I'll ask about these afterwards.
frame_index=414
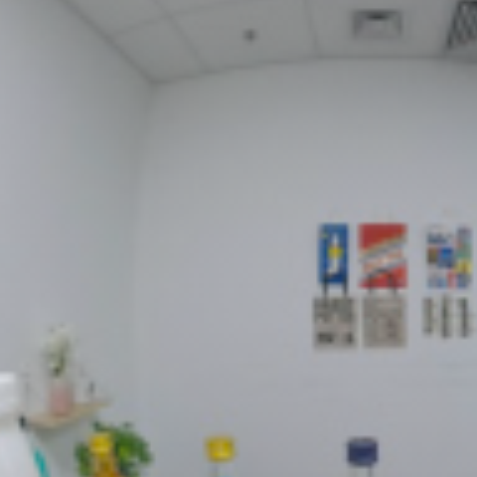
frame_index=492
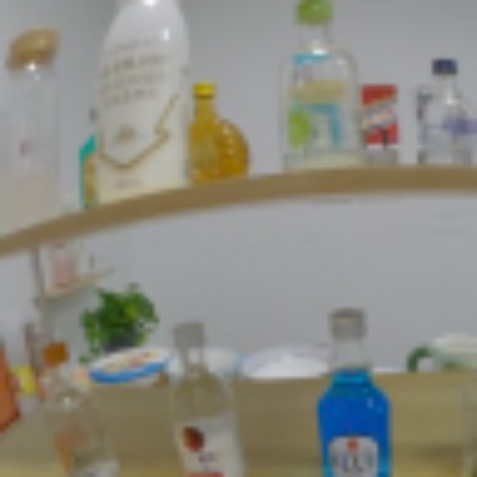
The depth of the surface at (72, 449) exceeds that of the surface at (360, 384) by 0.03 meters.
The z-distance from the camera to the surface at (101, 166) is 0.22 meters.
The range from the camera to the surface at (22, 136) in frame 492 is 0.24 meters.
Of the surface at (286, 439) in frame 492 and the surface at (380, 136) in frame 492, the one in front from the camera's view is the surface at (286, 439) in frame 492.
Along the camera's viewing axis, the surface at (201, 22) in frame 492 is 2.09 meters out.
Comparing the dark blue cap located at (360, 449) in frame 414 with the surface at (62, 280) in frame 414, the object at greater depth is the surface at (62, 280) in frame 414.
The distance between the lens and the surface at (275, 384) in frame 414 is 1.89 meters.
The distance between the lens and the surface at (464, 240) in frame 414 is 1.77 meters.
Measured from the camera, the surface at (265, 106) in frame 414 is 2.17 meters away.
